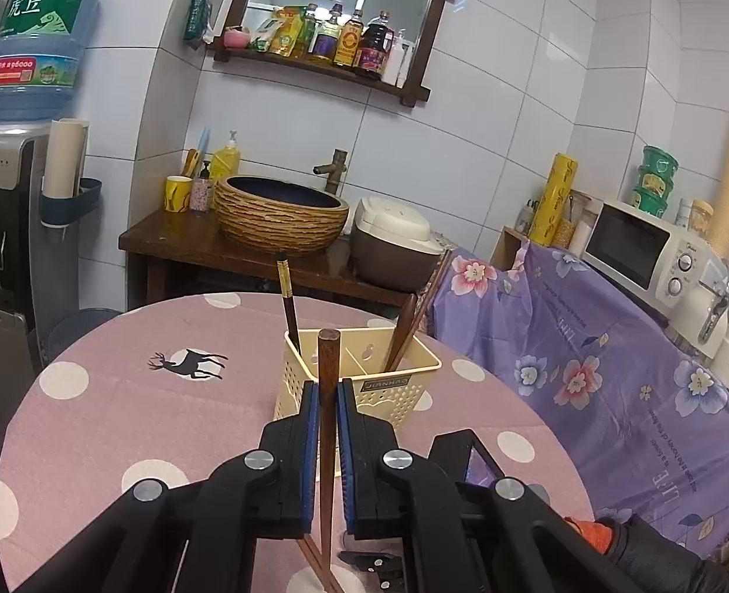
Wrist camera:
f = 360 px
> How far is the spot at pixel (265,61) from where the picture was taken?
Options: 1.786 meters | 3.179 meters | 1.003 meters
1.003 meters
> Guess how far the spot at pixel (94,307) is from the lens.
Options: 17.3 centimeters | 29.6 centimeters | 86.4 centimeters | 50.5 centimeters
86.4 centimeters
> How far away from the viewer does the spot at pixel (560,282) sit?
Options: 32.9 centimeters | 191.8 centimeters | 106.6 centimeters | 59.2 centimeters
106.6 centimeters
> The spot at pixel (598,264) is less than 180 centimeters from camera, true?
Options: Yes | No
Yes
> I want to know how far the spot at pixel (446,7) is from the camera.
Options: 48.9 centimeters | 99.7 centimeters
99.7 centimeters
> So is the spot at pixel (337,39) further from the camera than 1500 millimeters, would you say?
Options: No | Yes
No
